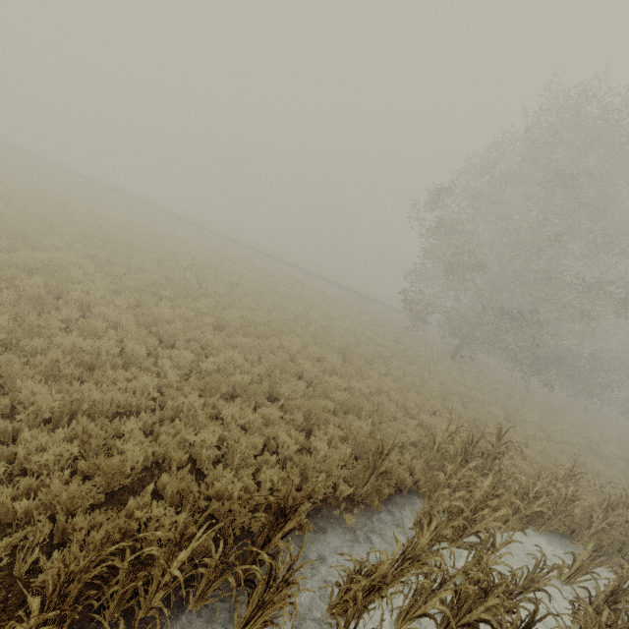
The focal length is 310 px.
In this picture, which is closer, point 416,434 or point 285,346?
point 416,434

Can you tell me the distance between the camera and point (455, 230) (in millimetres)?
19266

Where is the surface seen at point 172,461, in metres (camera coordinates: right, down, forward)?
(-2.34, 2.43, 5.19)

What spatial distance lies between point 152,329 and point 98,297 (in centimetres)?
202

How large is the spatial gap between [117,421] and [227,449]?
1.90 m

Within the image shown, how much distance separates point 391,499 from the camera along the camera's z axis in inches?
271

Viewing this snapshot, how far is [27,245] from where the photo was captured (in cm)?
1044

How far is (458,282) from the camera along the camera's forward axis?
20.1 meters

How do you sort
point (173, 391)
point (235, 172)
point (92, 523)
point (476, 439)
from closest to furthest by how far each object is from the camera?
1. point (92, 523)
2. point (173, 391)
3. point (476, 439)
4. point (235, 172)

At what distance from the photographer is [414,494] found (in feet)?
24.2

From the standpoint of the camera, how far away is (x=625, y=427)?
96.5 feet

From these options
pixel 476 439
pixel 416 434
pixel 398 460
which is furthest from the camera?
pixel 416 434

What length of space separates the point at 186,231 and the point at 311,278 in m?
13.1

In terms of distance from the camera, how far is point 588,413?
26328mm

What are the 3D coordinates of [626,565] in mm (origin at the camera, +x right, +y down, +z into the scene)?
(6054, 4872, 6102)

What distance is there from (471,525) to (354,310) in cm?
1992

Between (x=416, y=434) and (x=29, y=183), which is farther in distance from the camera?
(x=29, y=183)

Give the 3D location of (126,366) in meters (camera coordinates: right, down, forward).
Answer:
(-4.32, 1.18, 7.21)

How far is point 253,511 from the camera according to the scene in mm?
5137

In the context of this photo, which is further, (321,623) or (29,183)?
(29,183)

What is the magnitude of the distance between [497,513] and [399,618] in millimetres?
2669
